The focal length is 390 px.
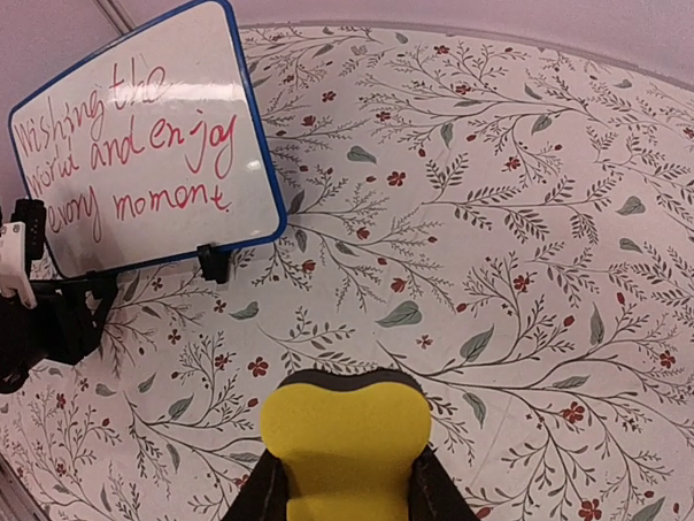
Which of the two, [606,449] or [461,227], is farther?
[461,227]

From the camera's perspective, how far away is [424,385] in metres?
0.268

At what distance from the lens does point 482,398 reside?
255 millimetres

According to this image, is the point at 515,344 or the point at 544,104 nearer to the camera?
the point at 515,344

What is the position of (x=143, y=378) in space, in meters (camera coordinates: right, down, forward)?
(-0.190, 0.112, 0.322)

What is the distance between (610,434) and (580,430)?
2.5 cm

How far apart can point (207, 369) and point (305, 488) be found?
0.846 feet

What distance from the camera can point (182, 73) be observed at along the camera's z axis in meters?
0.271

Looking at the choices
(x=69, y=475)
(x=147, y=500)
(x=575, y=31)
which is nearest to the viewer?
(x=147, y=500)

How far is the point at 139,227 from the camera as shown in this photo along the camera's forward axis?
1.084 feet

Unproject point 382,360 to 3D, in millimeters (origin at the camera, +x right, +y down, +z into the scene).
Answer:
(26, 74, 283)

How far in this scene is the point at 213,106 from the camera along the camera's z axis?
0.918 feet

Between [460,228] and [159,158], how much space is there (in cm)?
26.1

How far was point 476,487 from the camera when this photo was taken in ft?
0.754

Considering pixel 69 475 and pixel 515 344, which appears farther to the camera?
pixel 69 475

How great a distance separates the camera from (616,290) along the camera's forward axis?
0.258 meters

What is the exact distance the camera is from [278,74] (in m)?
0.449

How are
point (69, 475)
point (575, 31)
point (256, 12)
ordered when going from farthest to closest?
1. point (256, 12)
2. point (575, 31)
3. point (69, 475)

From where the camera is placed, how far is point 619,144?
0.304 m

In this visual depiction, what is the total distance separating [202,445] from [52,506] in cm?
23.3

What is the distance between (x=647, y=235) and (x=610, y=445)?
0.574ft

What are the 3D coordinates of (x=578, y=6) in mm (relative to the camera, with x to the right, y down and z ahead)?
(264, -286, 326)

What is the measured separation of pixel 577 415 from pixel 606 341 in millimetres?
60
